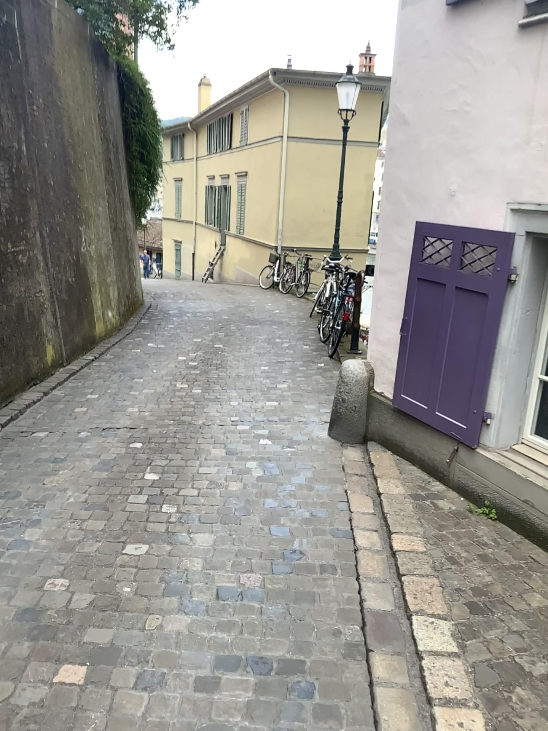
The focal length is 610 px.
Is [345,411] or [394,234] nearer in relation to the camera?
[394,234]

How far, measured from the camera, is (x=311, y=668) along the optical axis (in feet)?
6.80

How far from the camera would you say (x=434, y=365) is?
11.6 feet

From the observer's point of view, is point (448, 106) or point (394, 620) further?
point (448, 106)

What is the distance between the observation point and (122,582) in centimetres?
250

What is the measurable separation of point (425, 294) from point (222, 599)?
2.04 metres

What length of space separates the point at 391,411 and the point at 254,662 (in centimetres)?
214

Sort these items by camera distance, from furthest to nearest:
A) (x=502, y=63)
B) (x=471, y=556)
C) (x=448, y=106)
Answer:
(x=448, y=106) → (x=502, y=63) → (x=471, y=556)

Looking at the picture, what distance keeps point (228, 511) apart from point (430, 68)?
266 cm

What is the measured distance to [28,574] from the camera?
99.5 inches

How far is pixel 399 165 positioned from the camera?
369 centimetres

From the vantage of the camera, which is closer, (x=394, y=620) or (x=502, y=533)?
(x=394, y=620)

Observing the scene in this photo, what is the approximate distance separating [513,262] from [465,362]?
60 cm

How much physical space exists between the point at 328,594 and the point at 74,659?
99 centimetres

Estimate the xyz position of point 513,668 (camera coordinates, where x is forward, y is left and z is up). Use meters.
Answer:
(2.08, -0.82, -1.06)

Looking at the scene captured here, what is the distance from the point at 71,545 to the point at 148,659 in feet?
2.84

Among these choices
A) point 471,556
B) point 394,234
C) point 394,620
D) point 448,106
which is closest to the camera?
point 394,620

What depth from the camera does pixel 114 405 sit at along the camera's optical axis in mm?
4887

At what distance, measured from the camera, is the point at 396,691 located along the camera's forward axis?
1.97 meters

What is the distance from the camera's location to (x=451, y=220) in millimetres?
3359

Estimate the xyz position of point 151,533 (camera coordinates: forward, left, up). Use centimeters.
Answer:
(289, 58, -84)

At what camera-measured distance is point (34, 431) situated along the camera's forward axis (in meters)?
4.27

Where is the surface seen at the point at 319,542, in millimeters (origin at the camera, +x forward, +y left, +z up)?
(2867, -220, -871)
